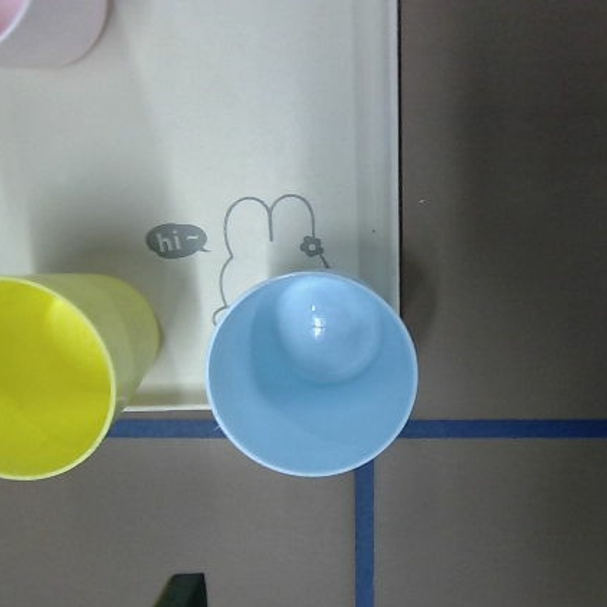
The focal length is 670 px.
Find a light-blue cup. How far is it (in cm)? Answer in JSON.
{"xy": [314, 371], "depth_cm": 32.0}
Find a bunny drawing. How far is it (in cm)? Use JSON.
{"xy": [268, 245], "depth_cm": 31.1}
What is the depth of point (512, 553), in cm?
35.1
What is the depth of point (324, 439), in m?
0.27
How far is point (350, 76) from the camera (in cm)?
29.1
